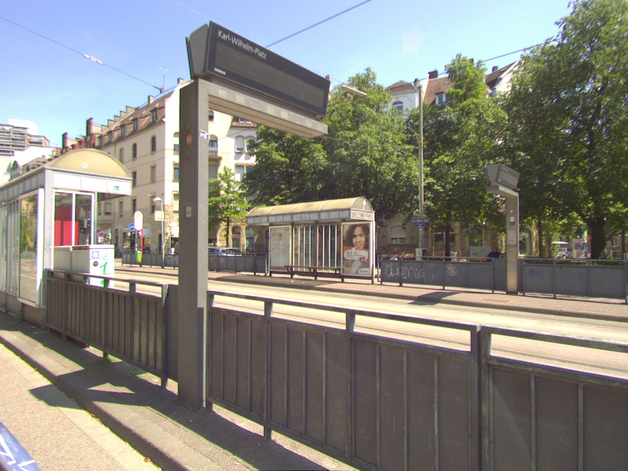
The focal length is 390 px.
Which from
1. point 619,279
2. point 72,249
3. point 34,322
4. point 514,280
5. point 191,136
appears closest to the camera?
point 191,136

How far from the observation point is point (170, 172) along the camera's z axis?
144ft

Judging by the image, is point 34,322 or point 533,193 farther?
point 533,193

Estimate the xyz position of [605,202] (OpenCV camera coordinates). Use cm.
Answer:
(1251, -138, 1710)

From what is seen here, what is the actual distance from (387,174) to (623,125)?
13.6m

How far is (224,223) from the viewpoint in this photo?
1779 inches

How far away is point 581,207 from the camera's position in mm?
20390

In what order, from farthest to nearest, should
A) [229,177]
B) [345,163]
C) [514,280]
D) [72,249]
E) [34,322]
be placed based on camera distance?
[229,177] → [345,163] → [514,280] → [34,322] → [72,249]

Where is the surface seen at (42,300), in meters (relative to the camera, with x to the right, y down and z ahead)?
(-4.29, 1.00, 6.10)

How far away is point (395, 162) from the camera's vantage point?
2305cm

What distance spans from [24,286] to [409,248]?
1549 inches

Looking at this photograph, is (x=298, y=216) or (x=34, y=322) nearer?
(x=34, y=322)

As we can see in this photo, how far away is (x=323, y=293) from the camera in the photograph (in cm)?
1200

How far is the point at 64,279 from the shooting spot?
5494 millimetres

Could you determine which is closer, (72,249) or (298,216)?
(72,249)

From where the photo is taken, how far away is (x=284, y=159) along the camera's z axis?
31.2m

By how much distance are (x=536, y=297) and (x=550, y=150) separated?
987 centimetres

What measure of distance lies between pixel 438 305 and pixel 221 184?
38774 mm

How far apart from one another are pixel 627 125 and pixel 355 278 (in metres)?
10.7

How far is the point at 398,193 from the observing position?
24140 mm

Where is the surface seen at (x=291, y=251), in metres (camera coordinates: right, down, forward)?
(-0.92, 0.61, 15.95)

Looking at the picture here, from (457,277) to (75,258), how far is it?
9.78 m

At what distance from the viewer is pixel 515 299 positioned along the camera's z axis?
31.7ft
